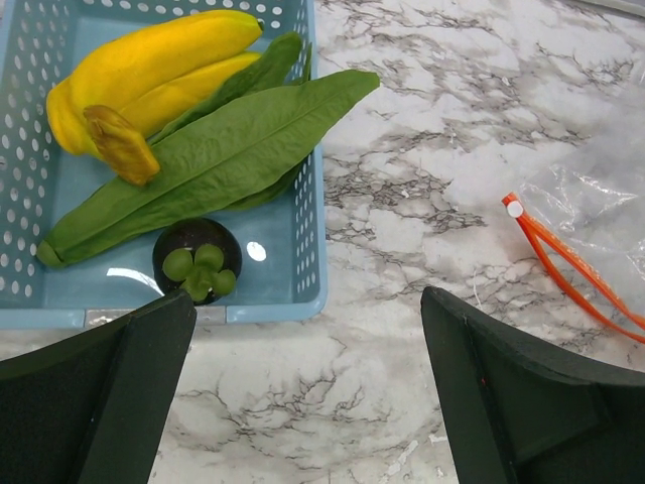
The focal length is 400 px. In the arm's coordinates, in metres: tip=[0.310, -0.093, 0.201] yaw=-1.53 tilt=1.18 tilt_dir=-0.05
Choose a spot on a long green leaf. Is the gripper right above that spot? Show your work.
Long green leaf: at (229, 155)
Where the gripper would land: (277, 325)
Gap right in the picture ≈ -0.036 m
Gap up in the picture ≈ 0.118 m
Picture right, in the arm's axes = (cos(yaw), sin(yaw)) = (cos(-1.53), sin(-1.53)) = (0.041, -0.999)
Picture up, in the arm's axes = (-sin(yaw), cos(yaw)) = (0.999, 0.041)
Move = gap right × picture right + gap up × picture up = -0.036 × (0.041, -0.999) + 0.118 × (0.999, 0.041) = (0.116, 0.041) m
Target = tip + move = (0.310, -0.093) + (0.116, 0.041) = (0.426, -0.052) m
Distance to move = √(0.116² + 0.041²) = 0.123 m
Lined up (within 0.02 m)? 0.123 ≥ 0.02, so no
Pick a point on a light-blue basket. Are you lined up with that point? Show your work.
Light-blue basket: at (47, 35)
Where the gripper would land: (277, 325)
Gap right in the picture ≈ -0.184 m
Gap up in the picture ≈ 0.227 m
Picture right, in the arm's axes = (cos(yaw), sin(yaw)) = (cos(-1.53), sin(-1.53)) = (0.041, -0.999)
Picture up, in the arm's axes = (-sin(yaw), cos(yaw)) = (0.999, 0.041)
Move = gap right × picture right + gap up × picture up = -0.184 × (0.041, -0.999) + 0.227 × (0.999, 0.041) = (0.219, 0.193) m
Target = tip + move = (0.310, -0.093) + (0.219, 0.193) = (0.529, 0.100) m
Distance to move = √(0.219² + 0.193²) = 0.292 m
Lined up (within 0.02 m)? 0.292 ≥ 0.02, so no
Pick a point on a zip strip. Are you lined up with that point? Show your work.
Zip strip: at (536, 232)
Where the gripper would land: (277, 325)
Gap right in the picture ≈ 0.251 m
Gap up in the picture ≈ 0.095 m
Picture right, in the arm's axes = (cos(yaw), sin(yaw)) = (cos(-1.53), sin(-1.53)) = (0.041, -0.999)
Picture up, in the arm's axes = (-sin(yaw), cos(yaw)) = (0.999, 0.041)
Move = gap right × picture right + gap up × picture up = 0.251 × (0.041, -0.999) + 0.095 × (0.999, 0.041) = (0.105, -0.247) m
Target = tip + move = (0.310, -0.093) + (0.105, -0.247) = (0.415, -0.340) m
Distance to move = √(0.105² + (-0.247)²) = 0.268 m
Lined up (within 0.02 m)? 0.268 ≥ 0.02, so no
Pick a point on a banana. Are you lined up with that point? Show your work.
Banana: at (168, 54)
Where the gripper would land: (277, 325)
Gap right in the picture ≈ -0.086 m
Gap up in the picture ≈ 0.201 m
Picture right, in the arm's axes = (cos(yaw), sin(yaw)) = (cos(-1.53), sin(-1.53)) = (0.041, -0.999)
Picture up, in the arm's axes = (-sin(yaw), cos(yaw)) = (0.999, 0.041)
Move = gap right × picture right + gap up × picture up = -0.086 × (0.041, -0.999) + 0.201 × (0.999, 0.041) = (0.197, 0.094) m
Target = tip + move = (0.310, -0.093) + (0.197, 0.094) = (0.507, 0.001) m
Distance to move = √(0.197² + 0.094²) = 0.218 m
Lined up (within 0.02 m)? 0.218 ≥ 0.02, so no
